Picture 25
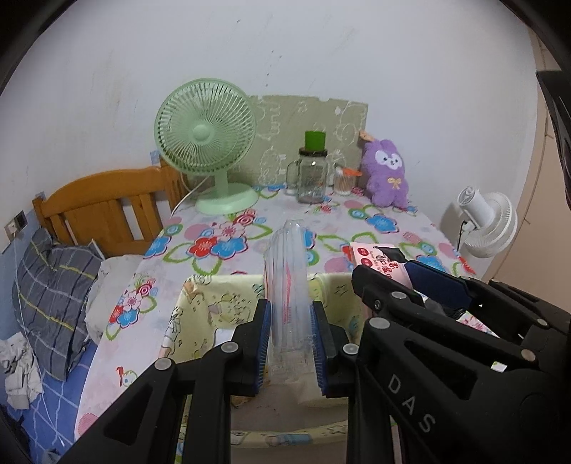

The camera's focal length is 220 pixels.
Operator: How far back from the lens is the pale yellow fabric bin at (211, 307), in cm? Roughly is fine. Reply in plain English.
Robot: That's 23 cm.
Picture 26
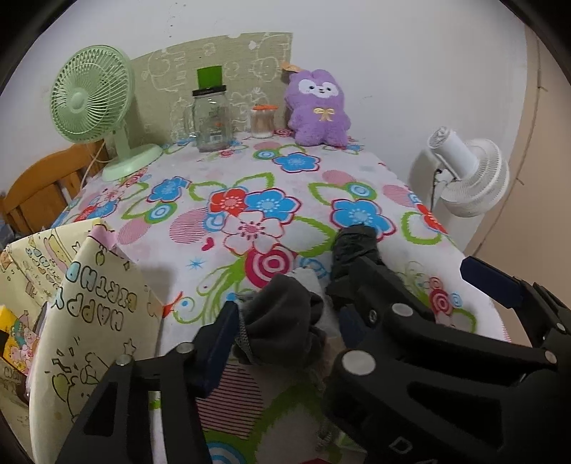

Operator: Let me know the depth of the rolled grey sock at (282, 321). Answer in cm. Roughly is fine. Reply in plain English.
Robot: Approximately 12 cm.
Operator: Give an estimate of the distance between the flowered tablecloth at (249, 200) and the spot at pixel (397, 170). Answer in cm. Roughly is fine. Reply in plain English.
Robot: Best guess: 61 cm.
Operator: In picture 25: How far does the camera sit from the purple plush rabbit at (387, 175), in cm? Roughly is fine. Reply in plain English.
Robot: 54 cm.
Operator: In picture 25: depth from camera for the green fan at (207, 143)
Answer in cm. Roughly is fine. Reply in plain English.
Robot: Roughly 37 cm from the viewpoint.
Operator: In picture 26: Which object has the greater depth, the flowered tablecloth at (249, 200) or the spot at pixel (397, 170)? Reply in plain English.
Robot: The spot at pixel (397, 170) is farther.
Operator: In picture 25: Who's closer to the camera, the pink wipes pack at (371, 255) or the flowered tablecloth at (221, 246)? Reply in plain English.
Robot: The pink wipes pack sits closer.
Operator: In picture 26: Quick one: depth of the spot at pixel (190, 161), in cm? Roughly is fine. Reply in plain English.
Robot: 38 cm or so.
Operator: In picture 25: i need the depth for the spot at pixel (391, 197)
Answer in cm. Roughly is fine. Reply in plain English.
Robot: 55 cm from the camera.
